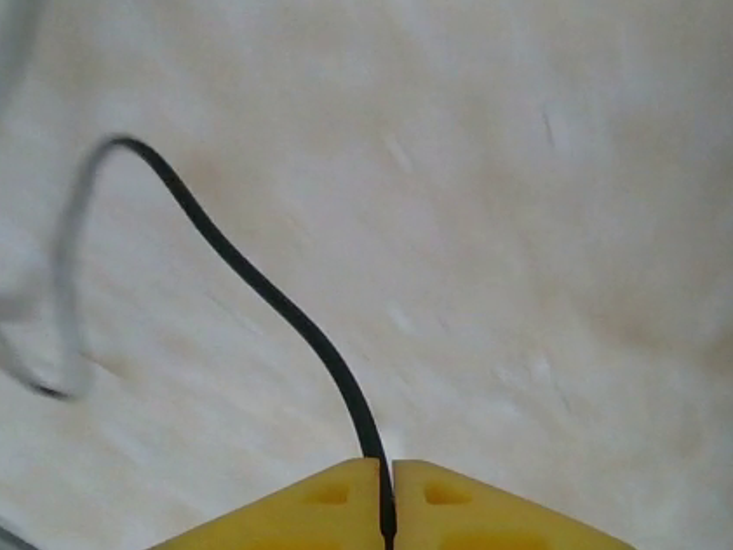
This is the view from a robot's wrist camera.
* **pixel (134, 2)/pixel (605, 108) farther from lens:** Pixel (134, 2).
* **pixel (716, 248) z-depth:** 0.20 m.
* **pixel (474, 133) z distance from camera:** 0.22 m.
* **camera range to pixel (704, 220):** 0.20 m.
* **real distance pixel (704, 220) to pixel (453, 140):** 0.08 m.
